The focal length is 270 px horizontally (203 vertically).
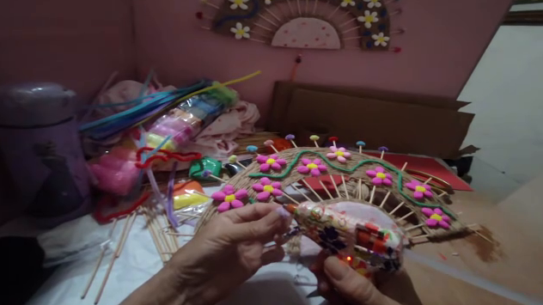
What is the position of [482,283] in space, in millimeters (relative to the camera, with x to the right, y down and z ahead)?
(135, 108, 184)

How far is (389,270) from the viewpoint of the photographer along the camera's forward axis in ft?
0.683

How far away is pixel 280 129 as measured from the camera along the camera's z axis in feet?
2.113

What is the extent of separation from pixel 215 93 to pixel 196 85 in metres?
0.051

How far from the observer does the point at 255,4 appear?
1.522 ft

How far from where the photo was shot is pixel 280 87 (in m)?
0.597

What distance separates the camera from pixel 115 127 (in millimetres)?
392

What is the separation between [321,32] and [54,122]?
1.581 feet

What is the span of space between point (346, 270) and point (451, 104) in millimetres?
619

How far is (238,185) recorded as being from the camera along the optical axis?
390 mm

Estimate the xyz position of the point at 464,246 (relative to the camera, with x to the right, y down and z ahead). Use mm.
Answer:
(277, 174, 403)

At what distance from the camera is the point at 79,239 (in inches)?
13.67

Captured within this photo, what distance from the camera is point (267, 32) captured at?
1.663 feet

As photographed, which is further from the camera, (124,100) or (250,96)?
(250,96)

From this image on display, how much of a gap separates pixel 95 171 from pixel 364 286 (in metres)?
0.367

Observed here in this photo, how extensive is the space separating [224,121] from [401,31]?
0.458 m

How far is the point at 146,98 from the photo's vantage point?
0.459 meters

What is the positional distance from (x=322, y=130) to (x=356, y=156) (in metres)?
0.162

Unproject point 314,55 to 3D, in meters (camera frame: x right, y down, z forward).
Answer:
(0.093, -0.283, 0.543)
